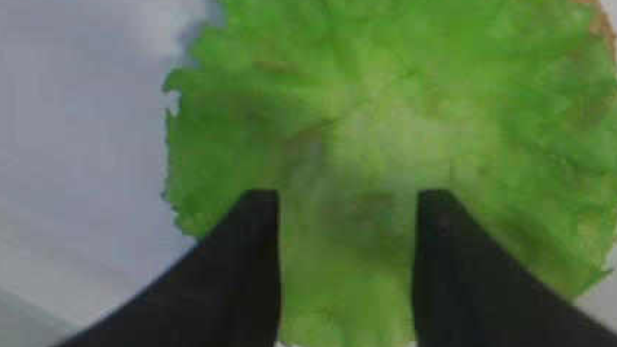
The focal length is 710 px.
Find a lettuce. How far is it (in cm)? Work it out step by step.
Pixel: (379, 67)
Edges: (165, 198), (609, 50)
Size in the image = √((609 − 165)² + (198 − 50)²) = 468 px
Actual size ≈ 12.0 cm
Depth = focal length × actual size / size in the image = 710 × 12.0 / 468 = 18.2 cm
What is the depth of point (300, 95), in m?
0.183
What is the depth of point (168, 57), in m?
0.208
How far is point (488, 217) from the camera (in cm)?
18.2
